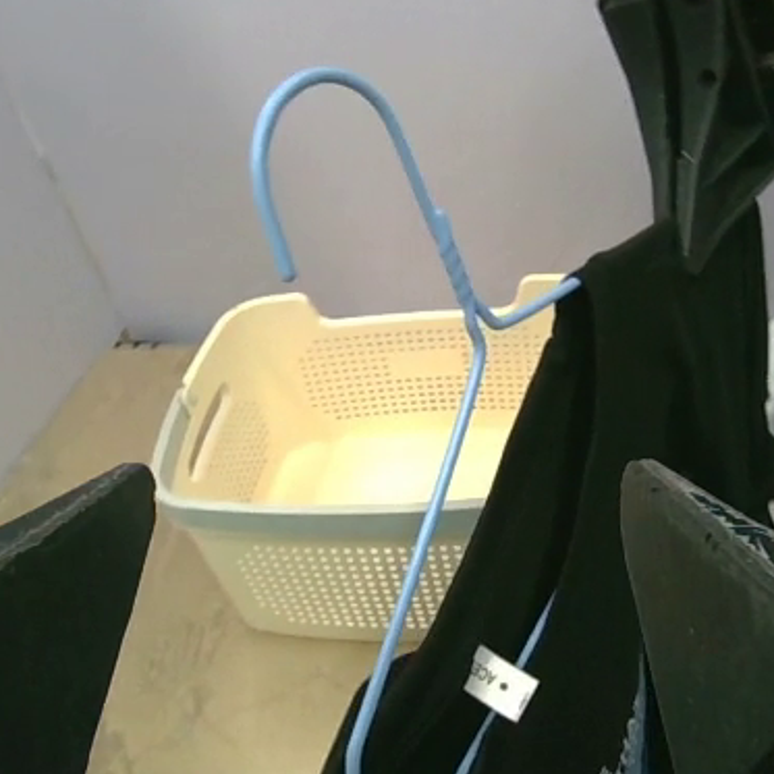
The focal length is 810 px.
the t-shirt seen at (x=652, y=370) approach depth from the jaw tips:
13.9 cm.
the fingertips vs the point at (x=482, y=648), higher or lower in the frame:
Higher.
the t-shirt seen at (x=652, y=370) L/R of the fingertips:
Right.
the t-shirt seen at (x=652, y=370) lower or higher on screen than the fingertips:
Higher.
